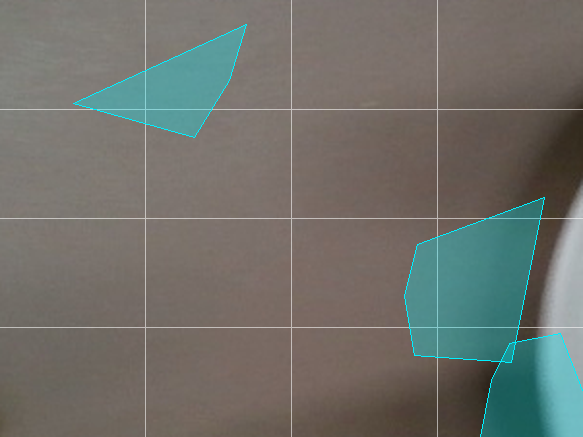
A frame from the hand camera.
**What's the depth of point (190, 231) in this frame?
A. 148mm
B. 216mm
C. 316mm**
B. 216mm

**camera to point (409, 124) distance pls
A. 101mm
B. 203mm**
B. 203mm

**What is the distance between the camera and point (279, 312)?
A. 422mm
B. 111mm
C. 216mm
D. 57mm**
C. 216mm

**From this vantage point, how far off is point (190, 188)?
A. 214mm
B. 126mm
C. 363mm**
A. 214mm

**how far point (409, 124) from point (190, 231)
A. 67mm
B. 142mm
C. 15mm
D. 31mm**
A. 67mm

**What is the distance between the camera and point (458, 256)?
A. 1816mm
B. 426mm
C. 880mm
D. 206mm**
D. 206mm

